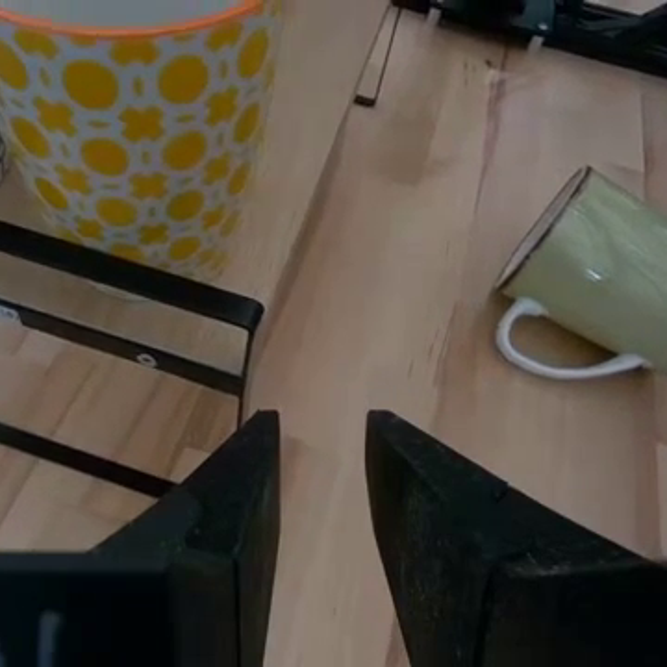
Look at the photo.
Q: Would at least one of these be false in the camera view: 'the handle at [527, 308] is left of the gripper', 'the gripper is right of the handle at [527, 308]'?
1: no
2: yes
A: 2
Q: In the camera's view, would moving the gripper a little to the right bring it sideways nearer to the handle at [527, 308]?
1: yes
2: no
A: 1
